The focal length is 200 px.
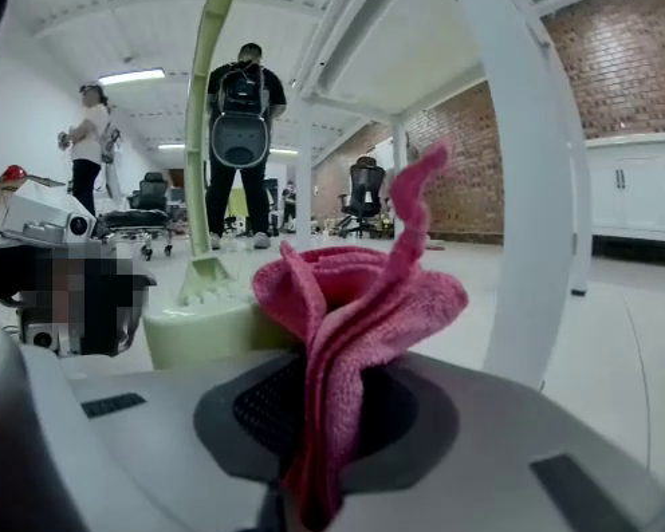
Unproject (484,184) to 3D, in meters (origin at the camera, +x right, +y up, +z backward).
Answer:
(1.704, 0.861, -1.821)

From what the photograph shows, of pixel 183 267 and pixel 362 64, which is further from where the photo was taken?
pixel 183 267

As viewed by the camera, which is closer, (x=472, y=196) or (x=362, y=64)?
(x=362, y=64)

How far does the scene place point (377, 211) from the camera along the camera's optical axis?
2.683 meters

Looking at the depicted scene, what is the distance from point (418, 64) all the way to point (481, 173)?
2004 millimetres

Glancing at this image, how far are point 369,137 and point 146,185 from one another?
433.9 cm

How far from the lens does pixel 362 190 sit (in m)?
2.581

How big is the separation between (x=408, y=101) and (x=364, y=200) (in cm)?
191.8

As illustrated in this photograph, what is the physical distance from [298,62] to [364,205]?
103.97 inches

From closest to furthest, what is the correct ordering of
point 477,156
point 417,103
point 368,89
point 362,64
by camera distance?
point 362,64 < point 368,89 < point 417,103 < point 477,156

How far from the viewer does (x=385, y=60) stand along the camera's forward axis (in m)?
0.413

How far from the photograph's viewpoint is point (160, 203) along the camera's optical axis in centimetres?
263.8

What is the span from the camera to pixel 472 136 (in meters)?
1.794

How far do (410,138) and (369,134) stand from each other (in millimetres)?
1313

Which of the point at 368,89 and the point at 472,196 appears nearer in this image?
the point at 368,89

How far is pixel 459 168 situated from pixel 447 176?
0.652 feet

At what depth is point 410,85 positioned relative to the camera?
1.845 ft

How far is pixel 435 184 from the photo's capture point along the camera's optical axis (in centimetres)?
244.4

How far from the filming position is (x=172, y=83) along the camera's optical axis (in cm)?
208.5

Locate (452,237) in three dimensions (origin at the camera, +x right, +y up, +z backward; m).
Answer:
(1.513, 0.325, -2.318)

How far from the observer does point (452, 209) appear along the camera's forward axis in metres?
2.264

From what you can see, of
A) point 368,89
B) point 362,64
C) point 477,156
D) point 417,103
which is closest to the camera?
point 362,64

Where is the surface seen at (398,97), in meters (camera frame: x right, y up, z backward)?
(0.289, 0.708, -0.660)
